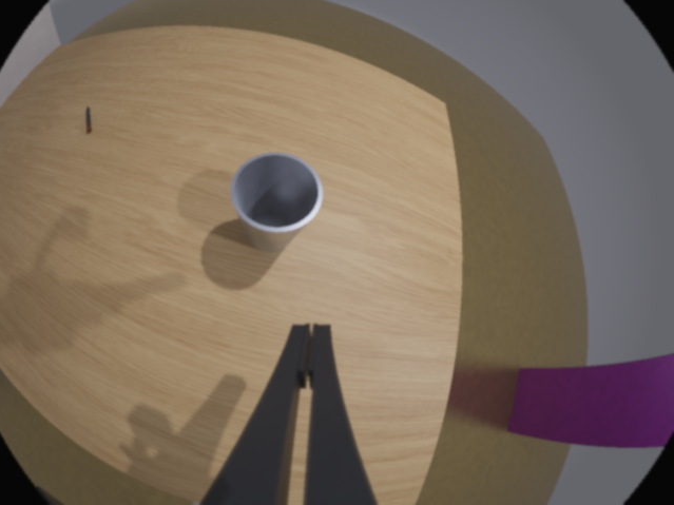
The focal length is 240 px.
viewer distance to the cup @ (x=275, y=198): 22.7 centimeters
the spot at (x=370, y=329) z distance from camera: 24.9 centimeters
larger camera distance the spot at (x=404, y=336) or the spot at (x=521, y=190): The spot at (x=521, y=190)
